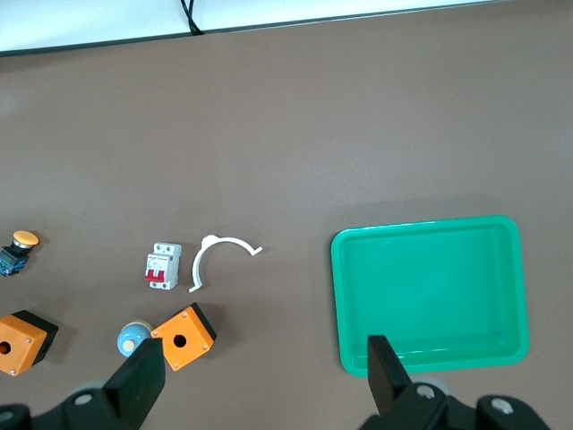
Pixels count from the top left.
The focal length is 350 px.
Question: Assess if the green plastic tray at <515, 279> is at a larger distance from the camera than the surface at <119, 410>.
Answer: yes

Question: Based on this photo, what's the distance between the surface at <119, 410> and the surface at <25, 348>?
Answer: I'd say 24.5 inches.

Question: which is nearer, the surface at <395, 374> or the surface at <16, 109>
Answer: the surface at <395, 374>

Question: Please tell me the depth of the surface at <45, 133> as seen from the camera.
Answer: I'd say 25.1 inches.

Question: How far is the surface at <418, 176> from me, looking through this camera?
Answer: I'd estimate 24.7 inches.

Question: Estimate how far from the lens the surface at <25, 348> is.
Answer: It's roughly 22.5 inches from the lens.

